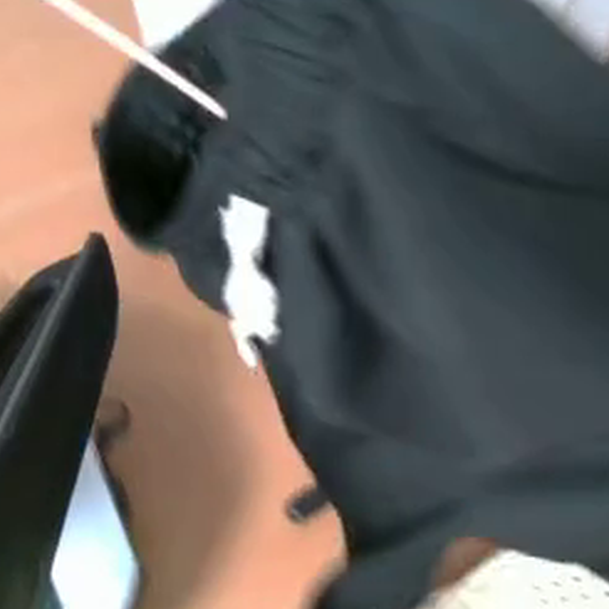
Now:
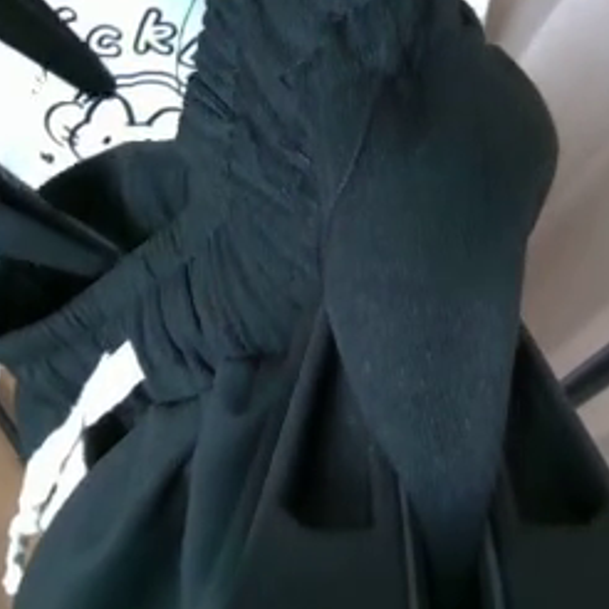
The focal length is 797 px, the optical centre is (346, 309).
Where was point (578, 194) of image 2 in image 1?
out of view
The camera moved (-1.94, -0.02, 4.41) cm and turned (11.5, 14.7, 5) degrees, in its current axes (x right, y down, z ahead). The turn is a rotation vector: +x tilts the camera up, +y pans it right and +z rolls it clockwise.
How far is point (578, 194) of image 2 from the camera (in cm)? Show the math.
Same point in image 1: out of view, so can't triangulate
Depth ~ 73.9 cm
